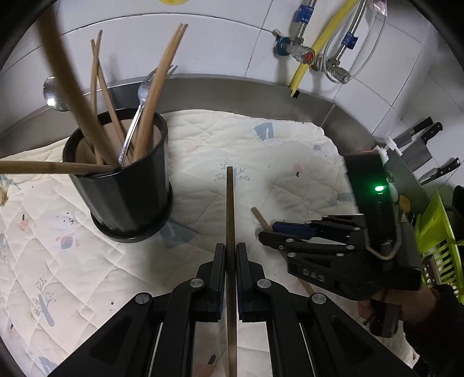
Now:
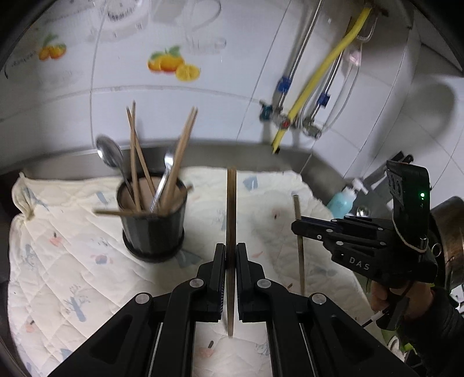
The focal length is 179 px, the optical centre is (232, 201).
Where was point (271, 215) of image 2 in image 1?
[291, 172]
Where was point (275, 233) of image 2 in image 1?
[299, 196]
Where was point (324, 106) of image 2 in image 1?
[350, 48]
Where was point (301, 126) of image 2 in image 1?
[324, 68]
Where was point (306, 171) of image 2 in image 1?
[328, 123]
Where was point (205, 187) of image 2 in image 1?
[204, 135]
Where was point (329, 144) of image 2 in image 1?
[354, 96]
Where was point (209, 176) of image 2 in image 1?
[210, 121]
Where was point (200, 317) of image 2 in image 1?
on the gripper
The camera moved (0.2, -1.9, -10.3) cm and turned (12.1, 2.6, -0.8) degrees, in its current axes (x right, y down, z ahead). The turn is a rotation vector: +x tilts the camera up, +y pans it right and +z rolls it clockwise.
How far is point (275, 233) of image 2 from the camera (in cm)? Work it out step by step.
Match in image 1: (299, 196)
Lens distortion: small
Corrected for the turn = (299, 196) rotated by (-12.1, -2.6, 0.8) degrees = (291, 235)
Shift in x = 291 − 275 = 16 px
Pixels from centre = 291 − 232 = 59 px
Depth = (focal length × move right − pixels from centre × move ahead) ÷ shift = (179 × 0.2 − 59 × (-10.3)) ÷ 16 = (35.8 − (-607.7)) ÷ 16 = 643.5 ÷ 16 = 40.2 cm
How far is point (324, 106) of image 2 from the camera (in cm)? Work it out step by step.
Match in image 1: (350, 48)
Lens distortion: too large to triangulate
Estimated depth ≈ 38.6 cm
